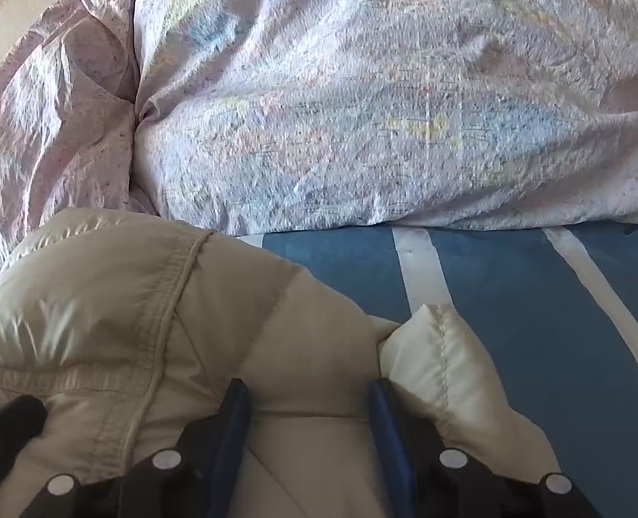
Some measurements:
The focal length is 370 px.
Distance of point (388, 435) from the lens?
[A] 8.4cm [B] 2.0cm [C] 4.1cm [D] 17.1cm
[A]
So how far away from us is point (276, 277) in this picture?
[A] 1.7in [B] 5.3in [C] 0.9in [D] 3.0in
[B]
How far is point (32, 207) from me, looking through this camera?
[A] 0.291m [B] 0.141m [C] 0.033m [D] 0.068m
[A]
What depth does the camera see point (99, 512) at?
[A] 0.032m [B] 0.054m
[B]
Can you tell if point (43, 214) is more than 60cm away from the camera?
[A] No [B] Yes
[A]
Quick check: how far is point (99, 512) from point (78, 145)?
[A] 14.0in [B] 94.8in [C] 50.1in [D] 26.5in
[A]
